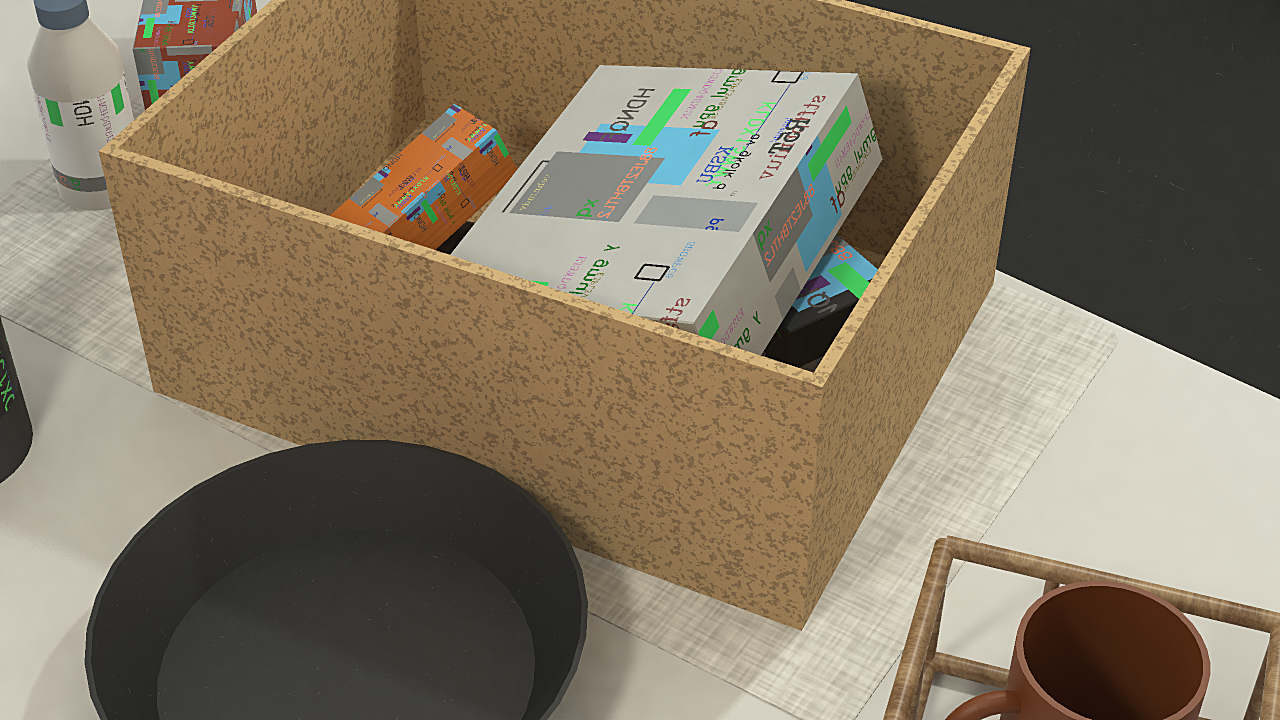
Euclidean the surface at (698, 35)–the bottle seen at (77, 98) = 37.6cm
the box seen at (686, 195) z distance from camera = 104.2cm
the bottle seen at (77, 98) camera distance = 120.3cm
camera depth of the surface at (1092, 183) = 263.6cm
the surface at (706, 91) depth = 111.1cm
camera depth of the surface at (61, 3) = 118.1cm
true distance the box seen at (686, 195) to the surface at (307, 385) = 22.7cm
the surface at (307, 385) z-depth = 106.9cm
